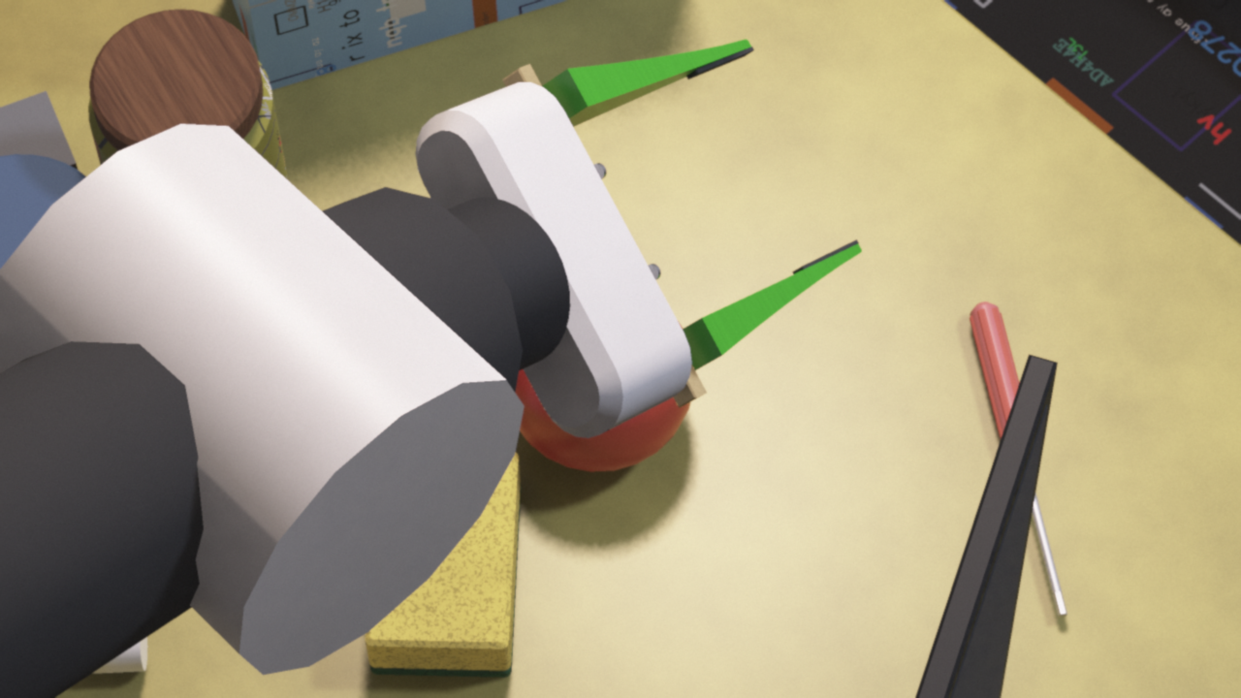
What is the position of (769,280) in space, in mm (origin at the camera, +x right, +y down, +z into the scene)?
(63, -29, 1628)

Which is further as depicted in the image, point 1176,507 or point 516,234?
point 1176,507

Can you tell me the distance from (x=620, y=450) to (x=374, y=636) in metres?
0.12

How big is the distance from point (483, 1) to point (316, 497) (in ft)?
2.37

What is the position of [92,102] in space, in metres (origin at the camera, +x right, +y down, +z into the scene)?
(-0.205, -0.096, 1.505)

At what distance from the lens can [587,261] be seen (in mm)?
1125

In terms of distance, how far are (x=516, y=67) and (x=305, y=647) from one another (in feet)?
2.21

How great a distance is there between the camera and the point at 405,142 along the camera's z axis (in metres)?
1.66

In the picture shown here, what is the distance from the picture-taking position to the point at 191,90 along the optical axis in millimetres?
1504

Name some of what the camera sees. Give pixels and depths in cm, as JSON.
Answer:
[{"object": "screwdriver", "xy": [1001, 403], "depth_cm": 158.5}]

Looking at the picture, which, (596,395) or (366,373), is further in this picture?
(596,395)

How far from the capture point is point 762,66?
167.8 cm

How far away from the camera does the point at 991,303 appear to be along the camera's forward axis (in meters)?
1.61

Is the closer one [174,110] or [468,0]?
[174,110]

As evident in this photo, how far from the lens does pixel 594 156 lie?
1.66m

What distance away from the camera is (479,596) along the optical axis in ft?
5.01

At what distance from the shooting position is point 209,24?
1.52m

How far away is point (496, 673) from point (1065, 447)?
0.25 meters
